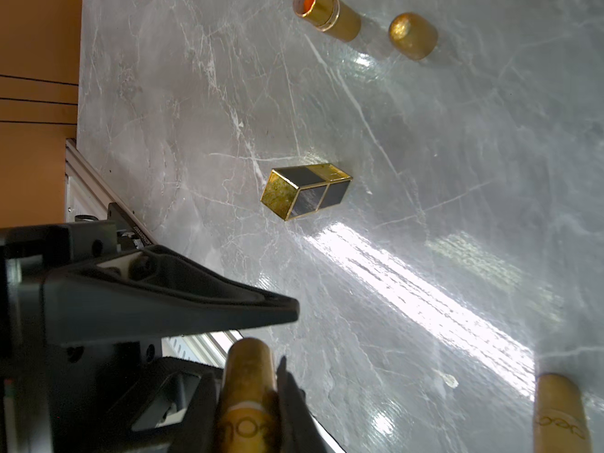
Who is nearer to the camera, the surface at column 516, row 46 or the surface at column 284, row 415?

The nearer one is the surface at column 284, row 415.

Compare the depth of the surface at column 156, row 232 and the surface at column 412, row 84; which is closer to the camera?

The surface at column 412, row 84.

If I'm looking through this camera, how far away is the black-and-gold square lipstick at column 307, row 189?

About 0.187 metres from the camera.

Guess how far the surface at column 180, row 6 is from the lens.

0.304 metres, roughly.

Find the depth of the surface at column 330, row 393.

Depth: 0.288 metres.

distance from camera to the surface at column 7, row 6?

That's 0.375 metres.

